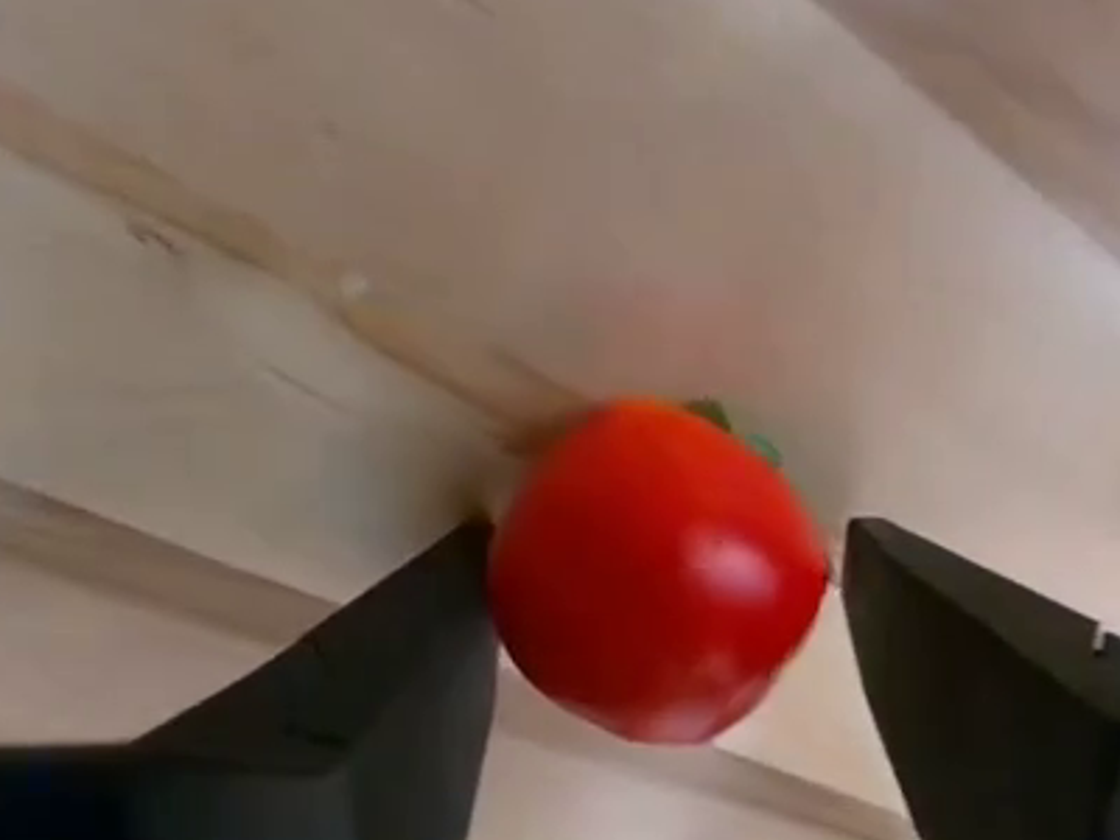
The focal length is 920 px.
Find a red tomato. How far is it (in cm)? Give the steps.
Location: (659, 550)
Opposite edges: (521, 487), (785, 662)
Size in the image = sqrt((785 - 521)**2 + (662 - 487)**2) = 317 px
True size ~ 3.2 cm
Distance = focal length * true size / size in the image = 920 * 3.2 / 317 = 9.3 cm
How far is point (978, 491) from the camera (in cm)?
11.4
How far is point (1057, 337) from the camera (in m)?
0.101
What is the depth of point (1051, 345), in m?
0.101
